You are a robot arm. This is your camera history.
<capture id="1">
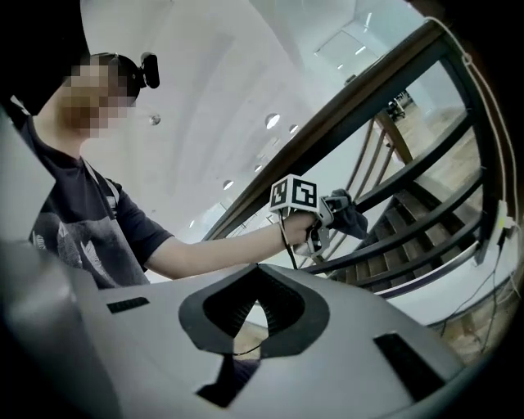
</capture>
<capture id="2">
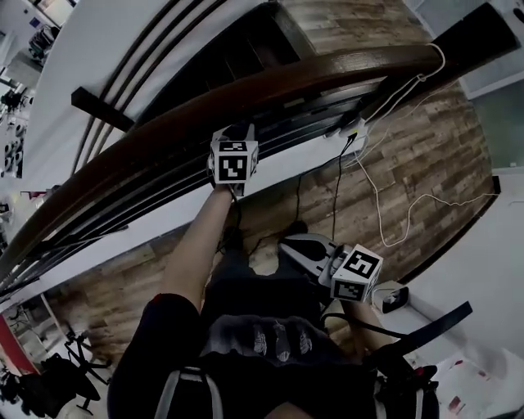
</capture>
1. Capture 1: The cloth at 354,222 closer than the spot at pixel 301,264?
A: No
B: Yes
B
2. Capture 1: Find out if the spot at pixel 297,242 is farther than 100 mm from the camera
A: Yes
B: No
A
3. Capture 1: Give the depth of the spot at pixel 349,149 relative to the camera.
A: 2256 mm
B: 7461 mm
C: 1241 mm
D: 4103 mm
C
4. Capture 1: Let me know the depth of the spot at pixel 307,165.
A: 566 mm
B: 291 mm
B
